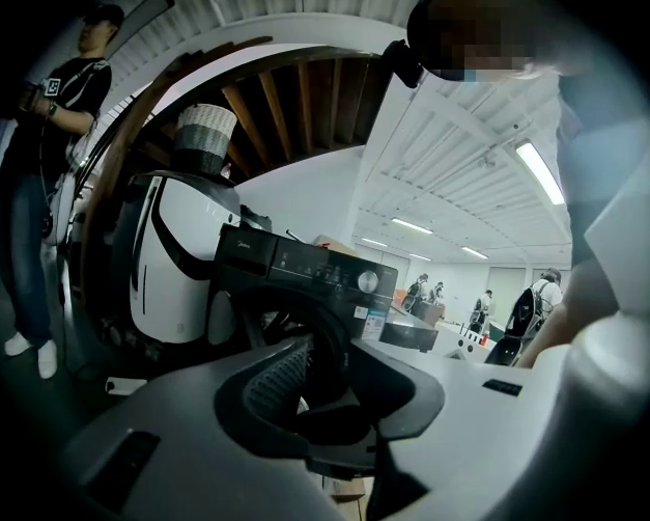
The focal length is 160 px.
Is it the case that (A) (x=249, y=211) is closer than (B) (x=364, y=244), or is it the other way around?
(A) (x=249, y=211)

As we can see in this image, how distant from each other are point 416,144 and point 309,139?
1413 mm

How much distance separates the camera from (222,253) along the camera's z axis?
45.6 cm

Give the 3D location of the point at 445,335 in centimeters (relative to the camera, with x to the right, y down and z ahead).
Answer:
(204.4, 127.7, 212.7)

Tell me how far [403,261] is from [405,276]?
0.796m

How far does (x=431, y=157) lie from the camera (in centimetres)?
175.0

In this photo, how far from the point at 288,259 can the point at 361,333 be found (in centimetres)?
31.6

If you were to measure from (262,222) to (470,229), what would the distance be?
4.899m

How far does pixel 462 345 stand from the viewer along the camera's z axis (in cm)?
170.6

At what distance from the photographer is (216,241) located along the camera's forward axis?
72.0cm

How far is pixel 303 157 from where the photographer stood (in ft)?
5.968

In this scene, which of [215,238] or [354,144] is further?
[354,144]

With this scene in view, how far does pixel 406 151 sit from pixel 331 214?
1.476 m

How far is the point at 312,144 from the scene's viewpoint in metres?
1.745

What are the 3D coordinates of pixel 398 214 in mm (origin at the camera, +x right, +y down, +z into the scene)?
(2086, -1317, 4126)

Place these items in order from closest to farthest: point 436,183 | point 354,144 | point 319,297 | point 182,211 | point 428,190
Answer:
1. point 319,297
2. point 182,211
3. point 354,144
4. point 436,183
5. point 428,190

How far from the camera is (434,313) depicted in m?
3.546

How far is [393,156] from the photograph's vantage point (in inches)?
80.81

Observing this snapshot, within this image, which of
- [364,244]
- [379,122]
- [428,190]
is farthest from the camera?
[364,244]

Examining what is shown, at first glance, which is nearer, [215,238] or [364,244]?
[215,238]

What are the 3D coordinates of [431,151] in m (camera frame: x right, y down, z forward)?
(1.447, -1.496, 1.638)

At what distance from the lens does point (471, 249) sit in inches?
165.14

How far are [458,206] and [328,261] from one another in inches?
147.46
